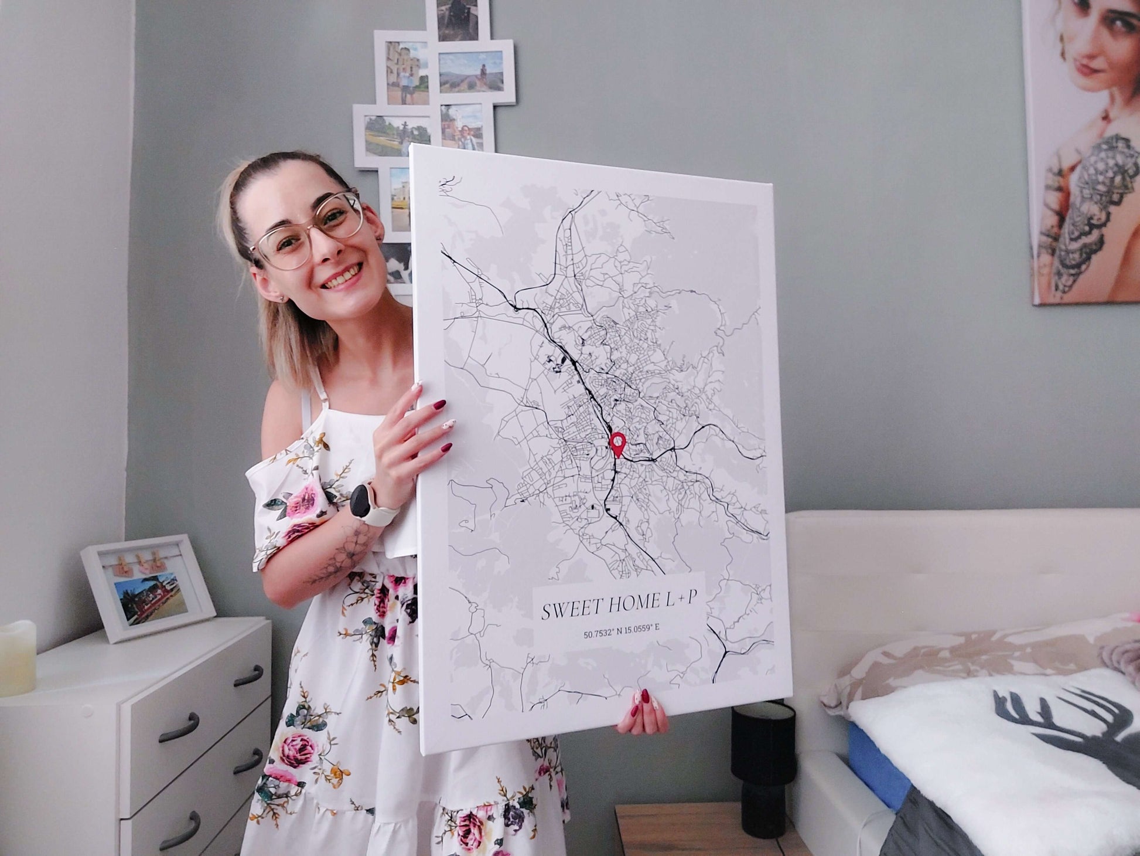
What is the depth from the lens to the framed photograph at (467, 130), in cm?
175.3
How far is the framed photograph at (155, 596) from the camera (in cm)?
159.4
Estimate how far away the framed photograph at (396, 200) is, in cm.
173.0
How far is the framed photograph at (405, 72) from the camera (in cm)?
175.1
